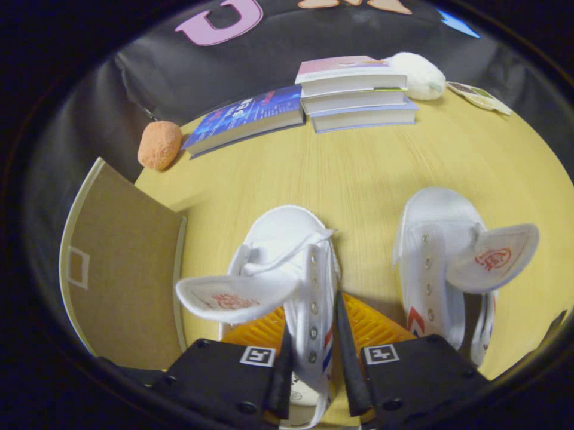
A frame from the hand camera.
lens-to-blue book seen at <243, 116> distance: 33.6 cm
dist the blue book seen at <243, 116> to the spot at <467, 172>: 39.5 cm
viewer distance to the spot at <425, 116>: 24.1 cm
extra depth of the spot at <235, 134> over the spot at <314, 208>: 12.0 cm
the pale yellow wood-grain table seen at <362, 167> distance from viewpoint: 22.4 cm
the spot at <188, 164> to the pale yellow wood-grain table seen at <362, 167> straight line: 35.2 cm
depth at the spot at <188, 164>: 37.8 cm
